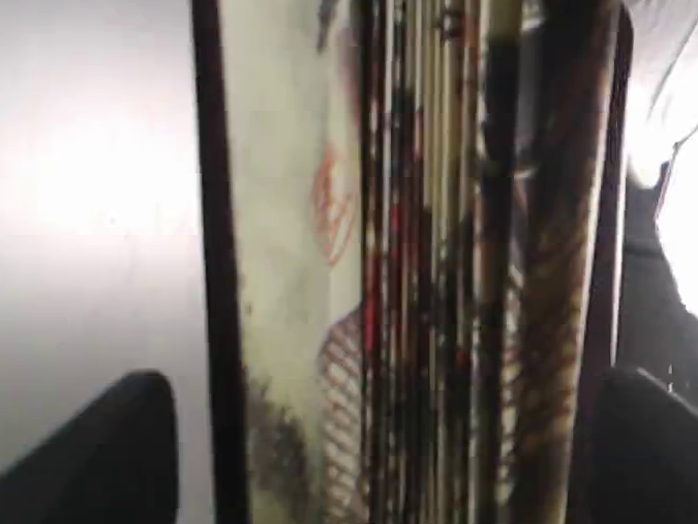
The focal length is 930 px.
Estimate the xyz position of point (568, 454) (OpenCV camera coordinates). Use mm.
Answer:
(35, 31, 151)

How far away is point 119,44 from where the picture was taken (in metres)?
0.312

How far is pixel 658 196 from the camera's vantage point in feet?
8.517

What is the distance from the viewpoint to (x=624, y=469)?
0.109 m

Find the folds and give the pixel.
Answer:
(426, 258)

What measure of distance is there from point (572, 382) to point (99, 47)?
0.669 ft

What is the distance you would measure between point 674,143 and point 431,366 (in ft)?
8.691

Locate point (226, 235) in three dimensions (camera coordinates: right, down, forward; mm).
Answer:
(-15, -3, 117)

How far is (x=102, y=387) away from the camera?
327 mm

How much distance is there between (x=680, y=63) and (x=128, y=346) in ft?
6.755

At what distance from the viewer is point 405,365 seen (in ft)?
0.488

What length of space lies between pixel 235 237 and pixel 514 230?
1.94 inches

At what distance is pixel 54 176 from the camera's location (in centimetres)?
26.7

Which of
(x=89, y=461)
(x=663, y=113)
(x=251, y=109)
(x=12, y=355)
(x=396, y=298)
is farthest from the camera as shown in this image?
(x=663, y=113)

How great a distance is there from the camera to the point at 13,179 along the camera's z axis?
240 mm

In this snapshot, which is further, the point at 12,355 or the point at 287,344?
the point at 12,355

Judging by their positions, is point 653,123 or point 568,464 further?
point 653,123

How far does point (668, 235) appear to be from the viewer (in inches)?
108.73
